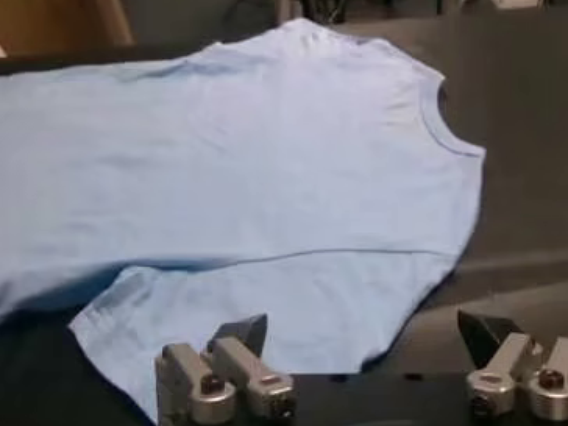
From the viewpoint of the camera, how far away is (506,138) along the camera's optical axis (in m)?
0.42

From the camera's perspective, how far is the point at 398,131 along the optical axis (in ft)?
1.46

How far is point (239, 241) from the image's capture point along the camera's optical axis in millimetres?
357

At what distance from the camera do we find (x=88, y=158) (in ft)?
1.55

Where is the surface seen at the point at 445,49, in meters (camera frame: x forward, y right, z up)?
(0.580, 0.189, 0.192)

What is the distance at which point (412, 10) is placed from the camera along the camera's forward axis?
3.13 m

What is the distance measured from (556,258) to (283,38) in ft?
1.48

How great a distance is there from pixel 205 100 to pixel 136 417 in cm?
35.4

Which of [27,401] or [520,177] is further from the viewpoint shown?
[520,177]

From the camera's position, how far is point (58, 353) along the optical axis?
29.9cm

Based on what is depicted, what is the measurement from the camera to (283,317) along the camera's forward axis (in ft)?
0.96

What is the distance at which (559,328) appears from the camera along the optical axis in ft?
0.88

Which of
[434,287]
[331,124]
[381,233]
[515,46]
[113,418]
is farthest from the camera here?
[515,46]

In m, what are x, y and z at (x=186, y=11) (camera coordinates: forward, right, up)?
(3.577, -0.659, 1.382)

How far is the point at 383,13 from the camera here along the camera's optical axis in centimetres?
314.0

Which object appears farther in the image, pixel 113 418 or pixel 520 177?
pixel 520 177

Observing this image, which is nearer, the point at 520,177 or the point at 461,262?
the point at 461,262

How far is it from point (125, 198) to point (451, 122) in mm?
288

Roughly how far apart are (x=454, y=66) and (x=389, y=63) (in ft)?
0.24

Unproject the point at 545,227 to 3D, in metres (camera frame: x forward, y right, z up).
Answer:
(0.332, 0.178, -0.010)

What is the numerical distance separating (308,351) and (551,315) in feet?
0.45

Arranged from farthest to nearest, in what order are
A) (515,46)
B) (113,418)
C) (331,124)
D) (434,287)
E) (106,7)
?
(106,7) > (515,46) > (331,124) > (434,287) > (113,418)

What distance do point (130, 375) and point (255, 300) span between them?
7.7 centimetres
